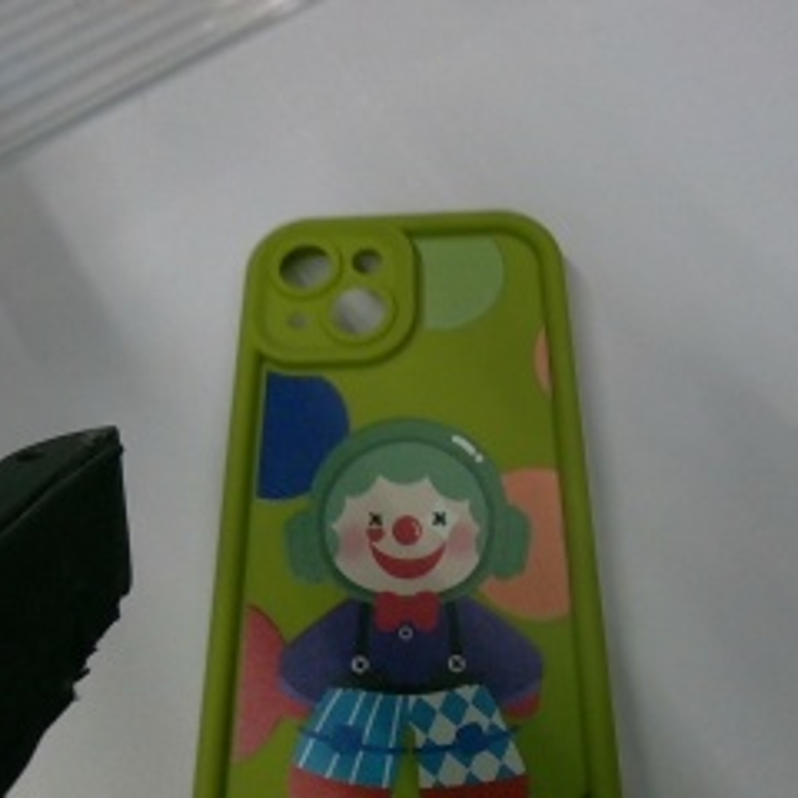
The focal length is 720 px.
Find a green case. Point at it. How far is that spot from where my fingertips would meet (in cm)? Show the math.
Where the fingertips would meet: at (458, 454), depth: about 11.2 cm
Green case: at (410, 660), depth: about 13.5 cm
Forward = object depth - fingertip depth = 13.5 - 11.2 = 2.3 cm
Right of the fingertips: about -0.7 cm
Down from the fingertips: about 4.0 cm
Total distance = sqrt(forward^2 + right^2 + down^2) = sqrt(2.3^2 + (-0.7)^2 + 4.0^2) = 4.7 cm
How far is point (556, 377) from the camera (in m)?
0.154
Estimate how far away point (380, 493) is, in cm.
14.9
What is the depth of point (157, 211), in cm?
19.7
